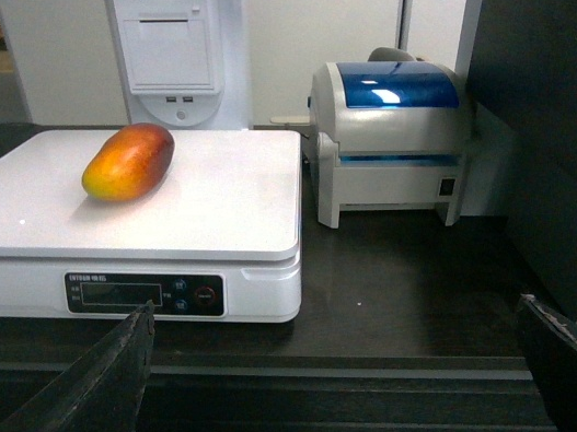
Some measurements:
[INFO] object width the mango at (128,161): 6.0 cm
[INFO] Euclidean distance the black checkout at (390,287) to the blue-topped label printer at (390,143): 15.6 cm
